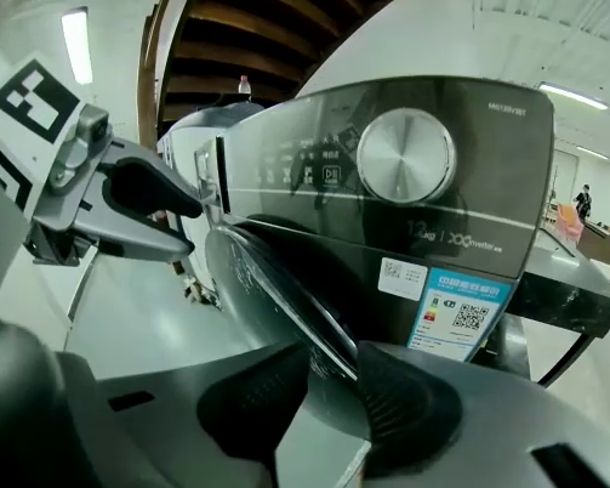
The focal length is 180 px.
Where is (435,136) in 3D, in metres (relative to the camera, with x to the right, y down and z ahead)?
(0.080, -0.069, 0.089)

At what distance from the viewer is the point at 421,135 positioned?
3.71 inches

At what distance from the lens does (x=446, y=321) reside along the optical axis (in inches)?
5.12

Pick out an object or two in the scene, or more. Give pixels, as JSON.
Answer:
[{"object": "door", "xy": [266, 290]}]

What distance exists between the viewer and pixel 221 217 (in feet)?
1.184

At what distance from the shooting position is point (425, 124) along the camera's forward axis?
90mm

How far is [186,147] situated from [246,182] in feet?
2.283

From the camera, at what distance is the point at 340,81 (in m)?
1.396

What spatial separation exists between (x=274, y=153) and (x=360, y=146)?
115 millimetres

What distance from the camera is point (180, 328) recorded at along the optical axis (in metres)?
1.148

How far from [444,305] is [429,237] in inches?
2.53

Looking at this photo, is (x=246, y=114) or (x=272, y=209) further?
(x=246, y=114)

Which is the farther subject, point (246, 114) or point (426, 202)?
point (246, 114)

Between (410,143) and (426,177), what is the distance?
0.025m

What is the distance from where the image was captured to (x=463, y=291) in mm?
115

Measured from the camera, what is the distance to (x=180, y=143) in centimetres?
69.4

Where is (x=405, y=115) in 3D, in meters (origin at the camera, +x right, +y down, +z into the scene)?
(0.064, -0.086, 0.096)

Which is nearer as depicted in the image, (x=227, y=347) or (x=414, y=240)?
(x=414, y=240)
